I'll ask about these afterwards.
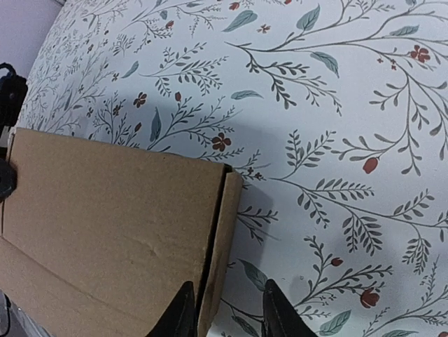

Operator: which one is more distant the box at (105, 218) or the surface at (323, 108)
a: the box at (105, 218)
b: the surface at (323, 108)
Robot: b
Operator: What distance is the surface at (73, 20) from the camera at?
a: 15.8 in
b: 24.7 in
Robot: a
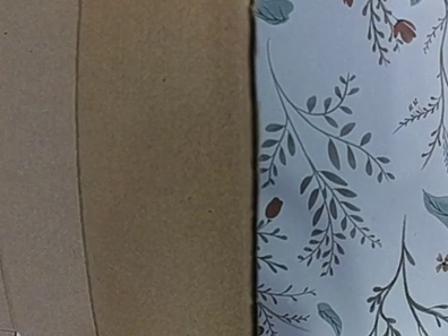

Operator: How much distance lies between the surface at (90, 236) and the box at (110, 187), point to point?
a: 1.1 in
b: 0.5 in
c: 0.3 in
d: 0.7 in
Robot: a
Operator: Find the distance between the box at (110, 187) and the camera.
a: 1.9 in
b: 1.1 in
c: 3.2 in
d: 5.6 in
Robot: d
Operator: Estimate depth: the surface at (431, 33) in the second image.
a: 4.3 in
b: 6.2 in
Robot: b
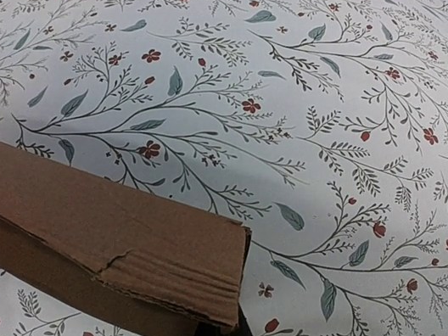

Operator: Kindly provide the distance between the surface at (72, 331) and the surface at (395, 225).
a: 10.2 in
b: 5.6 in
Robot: a
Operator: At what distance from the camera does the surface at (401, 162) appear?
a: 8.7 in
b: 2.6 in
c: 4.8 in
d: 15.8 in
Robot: a
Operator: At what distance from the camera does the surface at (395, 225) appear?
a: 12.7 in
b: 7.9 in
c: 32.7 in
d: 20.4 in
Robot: b
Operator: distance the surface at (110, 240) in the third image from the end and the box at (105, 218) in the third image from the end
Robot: 0.5 in
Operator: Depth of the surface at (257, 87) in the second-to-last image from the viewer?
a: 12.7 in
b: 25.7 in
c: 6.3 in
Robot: c
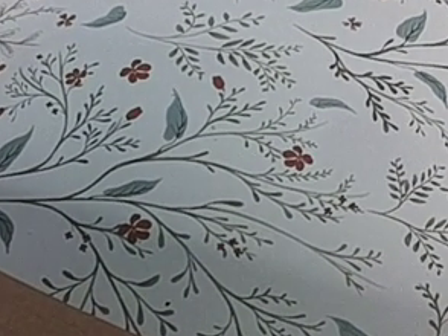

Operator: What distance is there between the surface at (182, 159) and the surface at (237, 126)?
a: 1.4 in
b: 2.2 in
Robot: a
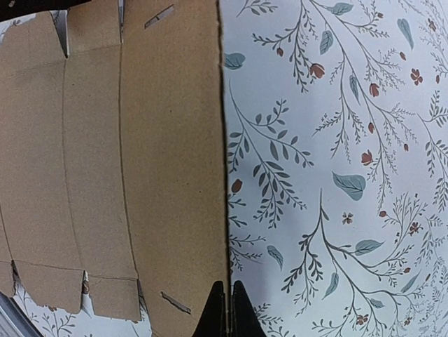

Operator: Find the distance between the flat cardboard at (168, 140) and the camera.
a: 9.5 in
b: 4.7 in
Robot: b
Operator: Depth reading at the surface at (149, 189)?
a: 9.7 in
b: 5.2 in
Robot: b
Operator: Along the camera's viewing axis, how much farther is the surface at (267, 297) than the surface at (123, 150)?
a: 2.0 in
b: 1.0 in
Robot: b
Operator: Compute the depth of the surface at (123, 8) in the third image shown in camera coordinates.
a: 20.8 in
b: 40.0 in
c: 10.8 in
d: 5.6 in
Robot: c
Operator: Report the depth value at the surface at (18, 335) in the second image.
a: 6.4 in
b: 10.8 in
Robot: a
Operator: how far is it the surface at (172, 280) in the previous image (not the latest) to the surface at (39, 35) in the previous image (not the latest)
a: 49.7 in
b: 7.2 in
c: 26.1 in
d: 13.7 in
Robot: b
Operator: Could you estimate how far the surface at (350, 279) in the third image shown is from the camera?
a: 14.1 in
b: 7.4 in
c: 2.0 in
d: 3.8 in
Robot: b
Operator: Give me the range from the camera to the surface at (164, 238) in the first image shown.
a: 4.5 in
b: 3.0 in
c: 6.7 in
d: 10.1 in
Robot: a
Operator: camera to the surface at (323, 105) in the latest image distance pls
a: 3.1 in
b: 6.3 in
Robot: b
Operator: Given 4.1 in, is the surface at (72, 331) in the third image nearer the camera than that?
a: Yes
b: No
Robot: b
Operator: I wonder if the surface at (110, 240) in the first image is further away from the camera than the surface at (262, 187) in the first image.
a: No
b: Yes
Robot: a
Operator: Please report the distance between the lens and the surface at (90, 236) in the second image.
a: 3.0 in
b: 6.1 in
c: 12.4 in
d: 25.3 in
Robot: b
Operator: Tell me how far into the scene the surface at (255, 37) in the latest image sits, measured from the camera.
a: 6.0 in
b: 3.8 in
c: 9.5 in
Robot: a
